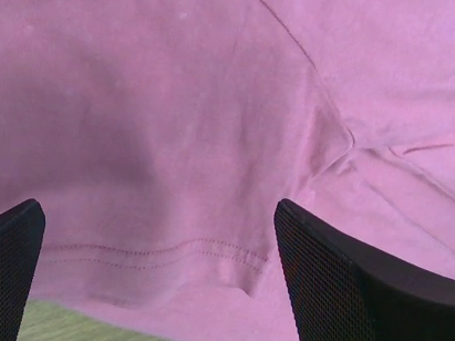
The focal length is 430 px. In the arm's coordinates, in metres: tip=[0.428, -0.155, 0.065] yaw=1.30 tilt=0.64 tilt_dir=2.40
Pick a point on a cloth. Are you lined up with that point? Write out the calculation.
Cloth: at (161, 60)
Spot straight below the gripper: (126, 165)
Offset right in the picture ≈ 0.016 m
Offset up in the picture ≈ 0.045 m
Picture right, in the arm's axes = (cos(yaw), sin(yaw)) = (cos(1.30), sin(1.30)) = (0.267, 0.964)
Picture up, in the arm's axes = (-sin(yaw), cos(yaw)) = (-0.964, 0.267)
Move = offset right * picture right + offset up * picture up = 0.016 * (0.267, 0.964) + 0.045 * (-0.964, 0.267) = (-0.039, 0.027) m
Target = tip + move = (0.428, -0.155) + (-0.039, 0.027) = (0.389, -0.128) m
Distance to move = sqrt((-0.039)^2 + 0.027^2) = 0.047 m
Lined up (within 0.02 m)? 0.047 >= 0.02, so no
